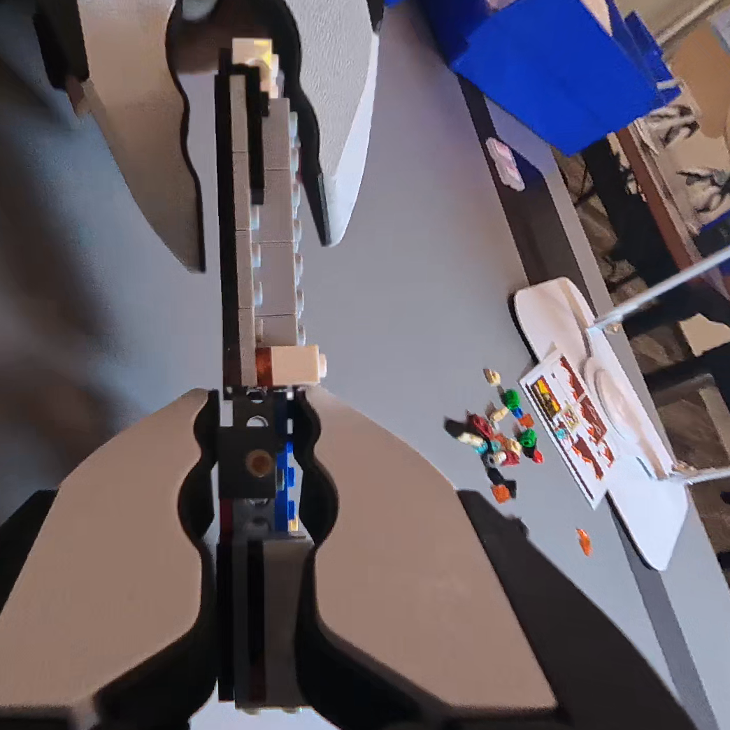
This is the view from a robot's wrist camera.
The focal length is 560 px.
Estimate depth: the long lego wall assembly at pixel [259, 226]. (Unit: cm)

~12.3cm

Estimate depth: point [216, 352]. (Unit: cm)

~21.1cm

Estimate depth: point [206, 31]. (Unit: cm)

~20.3cm

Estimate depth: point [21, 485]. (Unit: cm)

~13.5cm

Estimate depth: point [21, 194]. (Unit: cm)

~17.5cm

